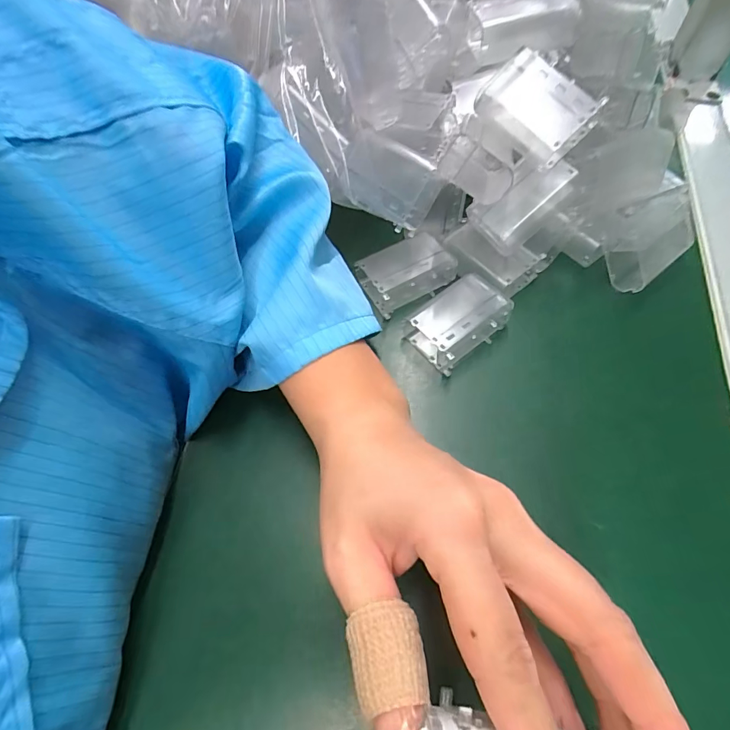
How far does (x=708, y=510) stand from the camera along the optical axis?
0.729 feet

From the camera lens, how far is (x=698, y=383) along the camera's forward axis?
0.245 metres

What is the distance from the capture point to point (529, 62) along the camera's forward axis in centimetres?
23.1

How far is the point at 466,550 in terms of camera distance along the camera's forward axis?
4.84 inches

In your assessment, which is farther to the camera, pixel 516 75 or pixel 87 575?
pixel 516 75

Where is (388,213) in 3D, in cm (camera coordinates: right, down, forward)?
(1.4, -9.2, 25.7)

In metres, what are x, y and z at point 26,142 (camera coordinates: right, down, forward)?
(-0.122, -0.080, 0.153)

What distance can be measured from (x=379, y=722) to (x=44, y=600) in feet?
0.421

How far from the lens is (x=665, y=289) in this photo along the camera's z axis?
10.74 inches

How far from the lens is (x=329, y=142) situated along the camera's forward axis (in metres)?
0.259

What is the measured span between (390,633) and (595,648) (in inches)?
2.31

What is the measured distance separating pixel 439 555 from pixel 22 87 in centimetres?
21.6

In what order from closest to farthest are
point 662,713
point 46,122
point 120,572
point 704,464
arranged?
point 662,713, point 46,122, point 120,572, point 704,464

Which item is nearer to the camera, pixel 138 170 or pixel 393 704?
pixel 393 704

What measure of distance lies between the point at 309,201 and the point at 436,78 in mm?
121

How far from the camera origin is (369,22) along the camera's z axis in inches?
8.70

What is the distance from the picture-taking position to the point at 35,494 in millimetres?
155

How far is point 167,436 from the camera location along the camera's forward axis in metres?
0.226

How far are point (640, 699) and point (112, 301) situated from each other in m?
0.215

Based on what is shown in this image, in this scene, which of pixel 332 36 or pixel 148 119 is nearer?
pixel 148 119

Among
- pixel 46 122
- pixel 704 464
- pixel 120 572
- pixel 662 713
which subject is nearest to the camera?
pixel 662 713

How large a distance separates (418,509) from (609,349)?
0.640ft

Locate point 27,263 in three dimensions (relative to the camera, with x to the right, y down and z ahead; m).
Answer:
(-0.126, -0.038, 0.158)
